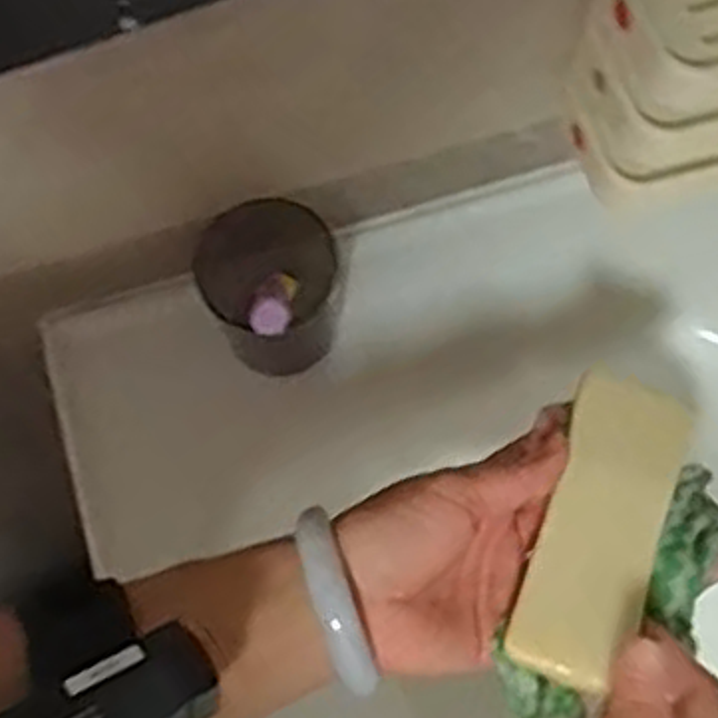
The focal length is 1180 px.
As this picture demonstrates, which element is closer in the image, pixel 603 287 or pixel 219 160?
pixel 219 160

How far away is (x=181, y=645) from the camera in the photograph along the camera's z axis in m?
0.398

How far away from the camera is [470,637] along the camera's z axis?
0.485 m

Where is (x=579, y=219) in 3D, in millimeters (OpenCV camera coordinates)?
(131, -83, 694)

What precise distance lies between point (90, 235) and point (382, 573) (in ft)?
0.834

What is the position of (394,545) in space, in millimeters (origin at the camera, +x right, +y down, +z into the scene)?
(14, 71, 463)

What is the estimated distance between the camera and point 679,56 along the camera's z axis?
1.585 ft

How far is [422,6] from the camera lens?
526 mm

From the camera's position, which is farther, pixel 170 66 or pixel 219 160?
pixel 219 160

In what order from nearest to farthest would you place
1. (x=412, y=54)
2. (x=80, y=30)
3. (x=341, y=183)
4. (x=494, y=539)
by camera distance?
(x=80, y=30)
(x=494, y=539)
(x=412, y=54)
(x=341, y=183)

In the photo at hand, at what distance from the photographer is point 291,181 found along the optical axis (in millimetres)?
628

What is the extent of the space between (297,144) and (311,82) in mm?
51

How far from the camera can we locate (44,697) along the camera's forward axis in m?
0.389

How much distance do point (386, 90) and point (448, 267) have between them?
0.502ft

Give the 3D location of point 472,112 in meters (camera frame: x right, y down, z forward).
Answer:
(0.060, -0.131, 0.617)

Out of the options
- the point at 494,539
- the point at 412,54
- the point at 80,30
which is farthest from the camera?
the point at 412,54

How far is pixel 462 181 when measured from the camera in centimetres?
68.1

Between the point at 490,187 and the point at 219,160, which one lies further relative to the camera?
the point at 490,187

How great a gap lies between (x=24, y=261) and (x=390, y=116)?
0.660 feet

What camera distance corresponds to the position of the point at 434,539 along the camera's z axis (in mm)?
466

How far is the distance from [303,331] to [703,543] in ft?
0.824

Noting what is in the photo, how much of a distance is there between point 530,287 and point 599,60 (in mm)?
186

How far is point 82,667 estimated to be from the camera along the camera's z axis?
394 mm
